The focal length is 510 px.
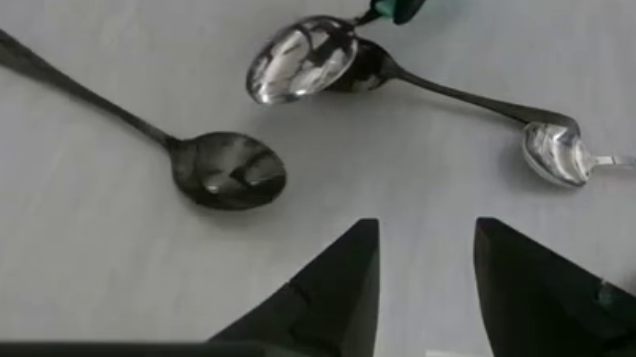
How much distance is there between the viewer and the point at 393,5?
0.254 meters

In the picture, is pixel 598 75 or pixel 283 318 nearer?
pixel 283 318

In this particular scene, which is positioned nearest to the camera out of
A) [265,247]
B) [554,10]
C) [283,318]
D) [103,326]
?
[283,318]

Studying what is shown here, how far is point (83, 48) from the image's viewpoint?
263mm

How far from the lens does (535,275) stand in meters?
0.074

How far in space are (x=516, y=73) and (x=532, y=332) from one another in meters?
0.257

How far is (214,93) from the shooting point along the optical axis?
26.2 cm

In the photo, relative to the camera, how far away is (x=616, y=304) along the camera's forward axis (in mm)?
64

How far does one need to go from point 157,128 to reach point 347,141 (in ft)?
0.298

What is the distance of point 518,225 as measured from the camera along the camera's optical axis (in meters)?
0.255

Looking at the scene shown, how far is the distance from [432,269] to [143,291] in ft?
0.412

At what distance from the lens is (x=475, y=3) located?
32.1 cm

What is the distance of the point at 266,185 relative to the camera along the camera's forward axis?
8.70 inches

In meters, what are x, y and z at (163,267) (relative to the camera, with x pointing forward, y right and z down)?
(0.223, -0.063, 0.037)

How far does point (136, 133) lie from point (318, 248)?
100mm

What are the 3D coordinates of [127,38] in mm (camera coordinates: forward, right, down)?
(269, -96, -72)

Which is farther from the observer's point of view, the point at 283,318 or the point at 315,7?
the point at 315,7

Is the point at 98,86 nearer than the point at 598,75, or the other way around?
the point at 98,86

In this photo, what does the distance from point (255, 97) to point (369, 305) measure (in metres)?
0.161

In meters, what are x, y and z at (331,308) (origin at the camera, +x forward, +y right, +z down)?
(0.067, 0.002, 0.017)

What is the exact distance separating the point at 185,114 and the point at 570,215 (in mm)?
205

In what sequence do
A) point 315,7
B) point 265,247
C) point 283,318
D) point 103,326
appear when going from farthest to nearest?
point 315,7 → point 265,247 → point 103,326 → point 283,318

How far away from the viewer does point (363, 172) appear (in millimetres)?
256
